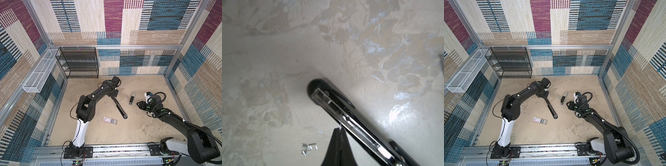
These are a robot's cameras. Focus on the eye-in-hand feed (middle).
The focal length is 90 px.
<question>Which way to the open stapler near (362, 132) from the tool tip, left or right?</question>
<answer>Looks like right.</answer>
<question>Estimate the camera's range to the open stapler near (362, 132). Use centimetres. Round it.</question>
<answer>Estimated at 11 centimeters.</answer>
